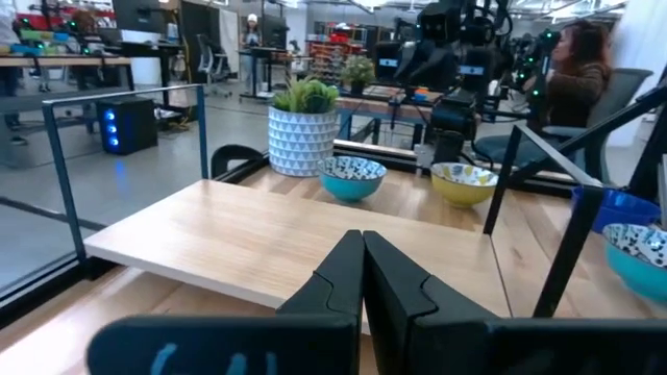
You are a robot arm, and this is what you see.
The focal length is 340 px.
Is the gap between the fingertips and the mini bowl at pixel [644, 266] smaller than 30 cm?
No
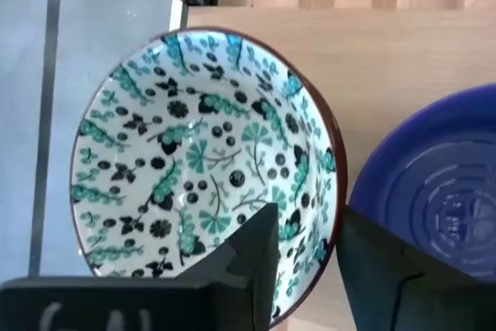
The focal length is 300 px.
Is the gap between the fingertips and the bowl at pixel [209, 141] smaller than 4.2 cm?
No
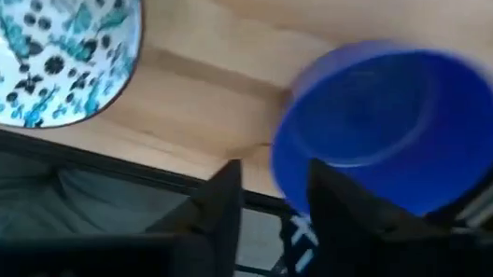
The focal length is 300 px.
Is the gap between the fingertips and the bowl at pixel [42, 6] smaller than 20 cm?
Yes
